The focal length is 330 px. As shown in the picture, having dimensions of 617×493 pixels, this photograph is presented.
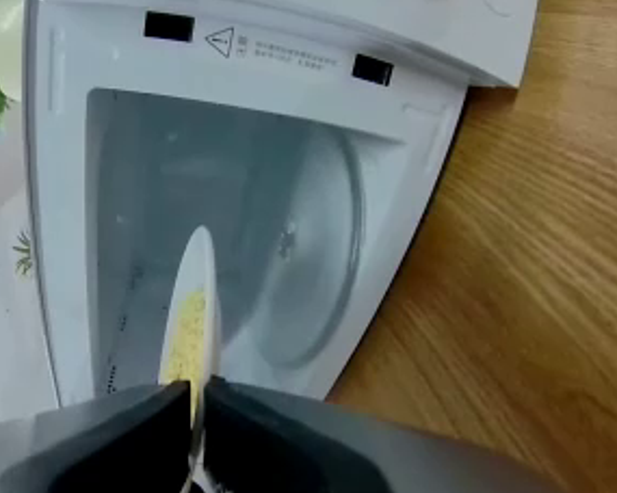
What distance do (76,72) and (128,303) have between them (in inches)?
13.35

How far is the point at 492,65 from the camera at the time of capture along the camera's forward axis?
142mm

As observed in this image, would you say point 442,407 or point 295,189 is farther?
point 295,189

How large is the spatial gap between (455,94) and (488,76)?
2.9 centimetres

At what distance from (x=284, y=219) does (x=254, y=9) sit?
243 millimetres

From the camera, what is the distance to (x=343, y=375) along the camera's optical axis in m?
0.306

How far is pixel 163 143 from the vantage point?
361 millimetres

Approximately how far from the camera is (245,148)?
0.401 m

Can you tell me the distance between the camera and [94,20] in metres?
0.100

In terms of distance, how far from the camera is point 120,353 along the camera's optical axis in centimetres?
30.8

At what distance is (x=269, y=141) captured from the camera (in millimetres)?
406

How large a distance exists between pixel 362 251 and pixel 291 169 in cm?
14.9

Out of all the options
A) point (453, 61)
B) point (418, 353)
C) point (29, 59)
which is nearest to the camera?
point (29, 59)

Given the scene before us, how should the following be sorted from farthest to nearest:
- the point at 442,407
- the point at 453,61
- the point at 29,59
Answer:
the point at 442,407, the point at 453,61, the point at 29,59

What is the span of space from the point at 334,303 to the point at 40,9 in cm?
24.2

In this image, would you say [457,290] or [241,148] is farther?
[241,148]

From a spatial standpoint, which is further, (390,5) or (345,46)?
(345,46)

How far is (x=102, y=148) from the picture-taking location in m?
0.146

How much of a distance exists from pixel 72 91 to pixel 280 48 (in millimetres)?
100

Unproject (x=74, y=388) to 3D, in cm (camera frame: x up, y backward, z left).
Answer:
(-11.8, -20.2, 17.4)

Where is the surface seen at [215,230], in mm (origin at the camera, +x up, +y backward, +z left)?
(22, -447, 129)

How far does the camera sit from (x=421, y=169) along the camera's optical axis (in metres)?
0.199

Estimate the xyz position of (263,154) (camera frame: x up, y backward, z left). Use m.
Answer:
(0.119, -0.411, 0.055)
